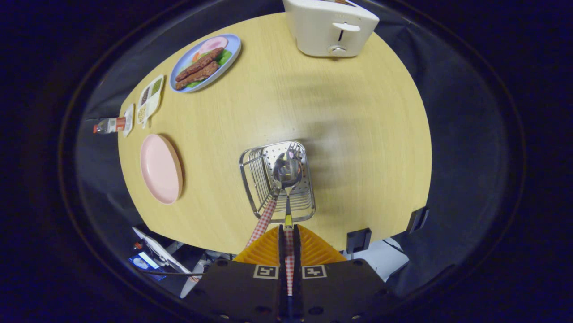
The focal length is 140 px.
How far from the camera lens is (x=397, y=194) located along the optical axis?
0.811 ft

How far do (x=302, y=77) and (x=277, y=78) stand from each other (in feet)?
0.16

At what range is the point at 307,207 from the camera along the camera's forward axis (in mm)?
260

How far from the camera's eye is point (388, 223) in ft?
0.85

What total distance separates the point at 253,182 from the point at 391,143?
287 millimetres

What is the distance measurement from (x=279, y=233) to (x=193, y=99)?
350 millimetres

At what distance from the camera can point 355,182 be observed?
0.824ft

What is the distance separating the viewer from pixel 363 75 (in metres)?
0.21

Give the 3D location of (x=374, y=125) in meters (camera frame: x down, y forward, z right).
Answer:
(-0.085, 0.230, 0.157)

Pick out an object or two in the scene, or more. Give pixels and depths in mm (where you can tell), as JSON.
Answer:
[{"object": "empty round pink plate", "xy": [160, 168]}, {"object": "cream plastic toaster", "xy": [330, 28]}, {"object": "red-checked handle", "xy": [265, 220], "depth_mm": 156}, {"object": "pale wood-grain worktop", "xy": [339, 112], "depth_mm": 232}, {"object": "silver wire cutlery holder", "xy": [303, 202]}, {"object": "red cap", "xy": [95, 128]}]

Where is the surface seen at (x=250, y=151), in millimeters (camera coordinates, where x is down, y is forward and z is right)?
(-27, 252, -71)

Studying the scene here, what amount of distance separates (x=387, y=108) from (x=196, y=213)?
531 mm

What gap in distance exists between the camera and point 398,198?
24.8 cm

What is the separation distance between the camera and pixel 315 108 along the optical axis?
23.4cm

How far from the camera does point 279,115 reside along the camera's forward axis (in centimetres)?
24.2

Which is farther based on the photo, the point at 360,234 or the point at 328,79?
the point at 360,234

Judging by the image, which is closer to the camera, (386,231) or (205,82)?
(205,82)
